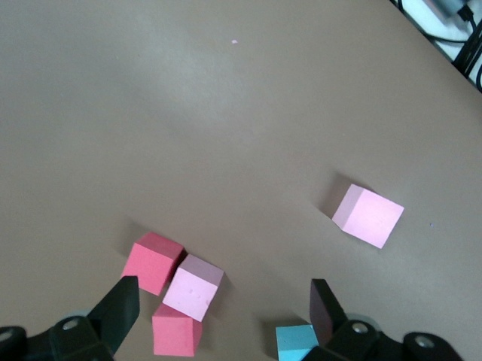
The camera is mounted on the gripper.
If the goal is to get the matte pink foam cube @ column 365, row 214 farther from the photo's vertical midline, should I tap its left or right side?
Left
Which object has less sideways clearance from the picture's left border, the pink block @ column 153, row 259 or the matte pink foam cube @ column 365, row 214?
The pink block
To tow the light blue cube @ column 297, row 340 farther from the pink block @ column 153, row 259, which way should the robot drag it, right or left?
Right
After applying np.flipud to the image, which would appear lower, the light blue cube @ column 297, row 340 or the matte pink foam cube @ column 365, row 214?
The matte pink foam cube
